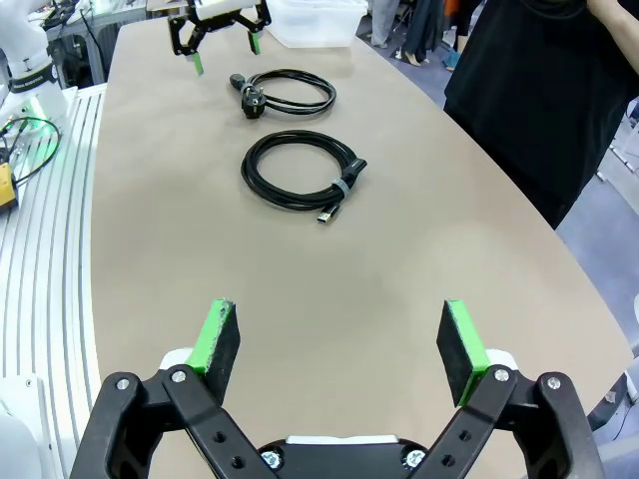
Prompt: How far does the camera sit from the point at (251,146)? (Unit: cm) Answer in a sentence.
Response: The z-distance from the camera to the point at (251,146) is 47.8 cm.

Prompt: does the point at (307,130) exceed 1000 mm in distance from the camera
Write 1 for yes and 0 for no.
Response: 0

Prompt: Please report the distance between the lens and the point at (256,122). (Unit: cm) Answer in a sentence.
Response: The camera sees the point at (256,122) at a depth of 51.4 cm.

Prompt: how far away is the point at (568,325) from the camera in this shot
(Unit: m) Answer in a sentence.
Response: The z-distance from the camera to the point at (568,325) is 0.366 m.

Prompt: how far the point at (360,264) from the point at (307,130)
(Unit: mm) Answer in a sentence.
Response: The direct distance between the point at (360,264) and the point at (307,130) works out to 228 mm.

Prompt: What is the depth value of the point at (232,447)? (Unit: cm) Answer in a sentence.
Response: Measured from the camera, the point at (232,447) is 7.0 cm away.

